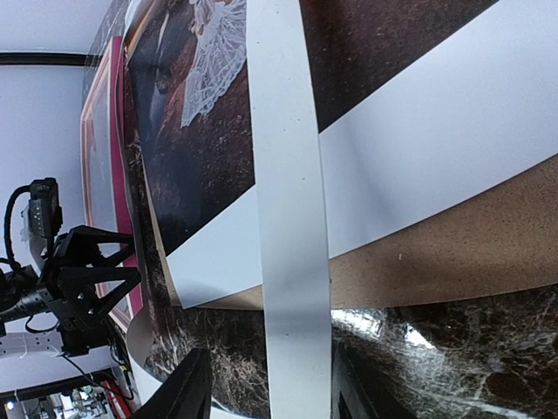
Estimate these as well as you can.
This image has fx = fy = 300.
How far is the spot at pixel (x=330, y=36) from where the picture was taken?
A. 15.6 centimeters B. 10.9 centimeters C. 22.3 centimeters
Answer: B
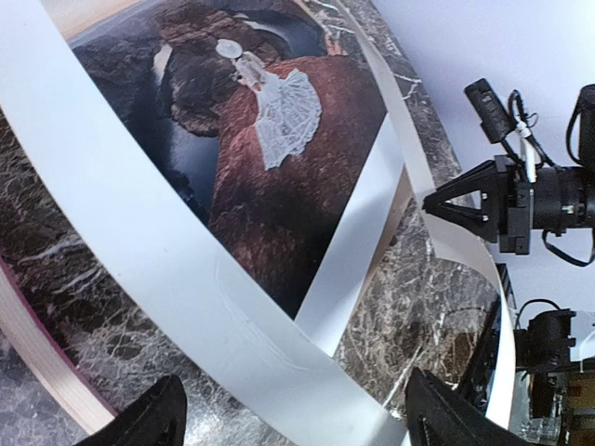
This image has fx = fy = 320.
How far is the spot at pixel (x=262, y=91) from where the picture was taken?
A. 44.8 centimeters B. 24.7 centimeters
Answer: B
